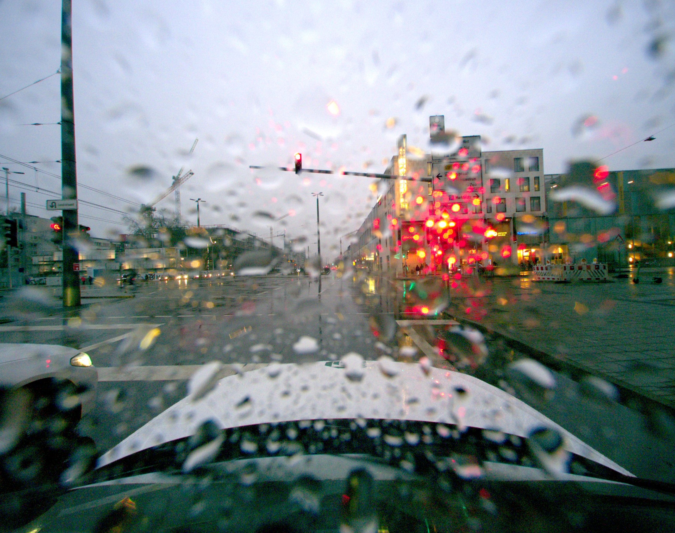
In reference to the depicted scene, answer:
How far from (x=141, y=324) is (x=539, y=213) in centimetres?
5582

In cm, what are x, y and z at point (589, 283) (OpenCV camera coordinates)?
(1445, 107, 1474)

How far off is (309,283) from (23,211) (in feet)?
103

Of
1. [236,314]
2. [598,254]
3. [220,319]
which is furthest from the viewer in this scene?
[598,254]

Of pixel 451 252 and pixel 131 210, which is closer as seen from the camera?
pixel 131 210

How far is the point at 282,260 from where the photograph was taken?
129ft

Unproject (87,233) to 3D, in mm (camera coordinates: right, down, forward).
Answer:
(-10633, -1310, 10536)

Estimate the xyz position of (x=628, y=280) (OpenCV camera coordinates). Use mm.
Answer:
(16291, 901, 14370)

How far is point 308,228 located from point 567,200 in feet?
157

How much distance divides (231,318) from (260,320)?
39.4 inches

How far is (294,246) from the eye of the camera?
3946 centimetres

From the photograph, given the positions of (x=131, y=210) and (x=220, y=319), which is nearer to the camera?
(x=220, y=319)

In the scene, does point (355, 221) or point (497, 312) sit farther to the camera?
point (355, 221)

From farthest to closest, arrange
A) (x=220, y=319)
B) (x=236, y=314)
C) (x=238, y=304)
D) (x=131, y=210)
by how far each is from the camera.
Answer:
1. (x=131, y=210)
2. (x=238, y=304)
3. (x=236, y=314)
4. (x=220, y=319)

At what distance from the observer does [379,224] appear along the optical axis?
6182 cm

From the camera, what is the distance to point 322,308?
9228 millimetres

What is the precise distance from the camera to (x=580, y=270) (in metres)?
14.8

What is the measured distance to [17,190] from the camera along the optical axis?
9185 millimetres

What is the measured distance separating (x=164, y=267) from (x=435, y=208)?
75432 mm

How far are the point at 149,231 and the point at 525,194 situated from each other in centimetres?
9739

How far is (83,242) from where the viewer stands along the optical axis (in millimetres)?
10403

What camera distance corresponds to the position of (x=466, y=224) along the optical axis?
47931 mm

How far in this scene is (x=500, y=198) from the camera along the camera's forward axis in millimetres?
10093
